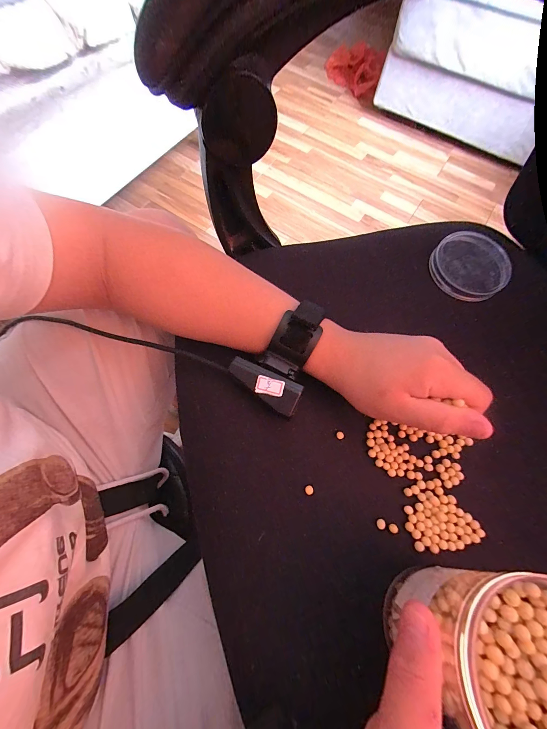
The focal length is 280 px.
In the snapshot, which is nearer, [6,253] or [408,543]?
[6,253]

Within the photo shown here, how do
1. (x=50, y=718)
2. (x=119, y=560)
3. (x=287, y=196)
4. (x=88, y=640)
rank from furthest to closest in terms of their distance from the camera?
(x=287, y=196)
(x=119, y=560)
(x=88, y=640)
(x=50, y=718)

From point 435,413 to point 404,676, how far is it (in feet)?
0.462

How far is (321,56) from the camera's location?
1.561 metres

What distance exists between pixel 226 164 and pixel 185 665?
0.466 m

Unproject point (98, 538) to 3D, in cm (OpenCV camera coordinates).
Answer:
(-16.7, 16.6, 26.6)

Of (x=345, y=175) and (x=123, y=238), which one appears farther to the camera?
(x=345, y=175)

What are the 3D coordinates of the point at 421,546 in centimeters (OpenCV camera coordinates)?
(12.2, 15.0, 23.1)

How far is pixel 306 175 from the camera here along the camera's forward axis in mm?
1100

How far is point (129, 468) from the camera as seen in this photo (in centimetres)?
35.3

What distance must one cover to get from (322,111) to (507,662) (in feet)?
6.145

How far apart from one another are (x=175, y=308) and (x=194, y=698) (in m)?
0.336

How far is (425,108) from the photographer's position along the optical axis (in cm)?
109.0

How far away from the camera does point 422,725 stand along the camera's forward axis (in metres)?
0.126

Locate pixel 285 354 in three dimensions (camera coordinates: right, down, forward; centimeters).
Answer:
(1.1, -0.8, 23.8)

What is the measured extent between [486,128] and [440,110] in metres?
0.188

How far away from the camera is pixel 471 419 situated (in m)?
0.190

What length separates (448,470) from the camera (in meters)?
0.256

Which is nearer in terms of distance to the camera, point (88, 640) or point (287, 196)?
point (88, 640)

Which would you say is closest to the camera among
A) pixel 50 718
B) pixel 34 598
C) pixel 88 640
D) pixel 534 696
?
pixel 534 696

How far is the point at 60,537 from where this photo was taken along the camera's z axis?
0.183 metres

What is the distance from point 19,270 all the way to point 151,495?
0.312 m

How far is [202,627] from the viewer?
290 mm
